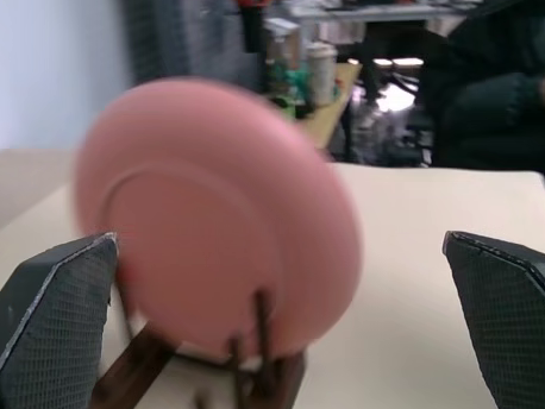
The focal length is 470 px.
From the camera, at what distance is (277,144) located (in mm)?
235

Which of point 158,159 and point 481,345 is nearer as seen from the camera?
point 481,345

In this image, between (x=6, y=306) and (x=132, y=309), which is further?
(x=132, y=309)

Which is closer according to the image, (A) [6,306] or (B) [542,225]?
(A) [6,306]

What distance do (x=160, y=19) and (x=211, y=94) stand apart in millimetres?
825

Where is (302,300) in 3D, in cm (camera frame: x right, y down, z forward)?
(1.7, 5.5, 27.0)

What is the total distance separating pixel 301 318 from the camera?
0.911ft

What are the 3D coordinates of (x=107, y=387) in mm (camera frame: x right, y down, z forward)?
(-109, 121, 302)

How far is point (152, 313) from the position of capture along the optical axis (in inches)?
12.80

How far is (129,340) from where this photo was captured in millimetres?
330

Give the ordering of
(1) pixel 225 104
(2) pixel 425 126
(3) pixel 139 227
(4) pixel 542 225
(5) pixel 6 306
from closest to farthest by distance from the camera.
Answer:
(5) pixel 6 306 < (1) pixel 225 104 < (3) pixel 139 227 < (4) pixel 542 225 < (2) pixel 425 126

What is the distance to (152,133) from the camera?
0.816 ft

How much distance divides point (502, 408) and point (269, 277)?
0.625ft

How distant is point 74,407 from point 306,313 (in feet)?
0.688

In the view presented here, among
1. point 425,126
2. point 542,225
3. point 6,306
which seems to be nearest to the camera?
point 6,306

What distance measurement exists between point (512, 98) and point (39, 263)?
3.509 ft

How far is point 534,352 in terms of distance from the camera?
0.074 m

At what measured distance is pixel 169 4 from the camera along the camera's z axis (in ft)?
3.101

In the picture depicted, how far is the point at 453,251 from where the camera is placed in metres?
0.102

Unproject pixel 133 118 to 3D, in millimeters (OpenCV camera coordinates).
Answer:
(-75, -46, 251)

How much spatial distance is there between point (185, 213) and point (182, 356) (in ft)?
0.427

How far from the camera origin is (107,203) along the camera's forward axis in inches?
11.28

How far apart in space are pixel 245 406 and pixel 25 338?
0.235 meters
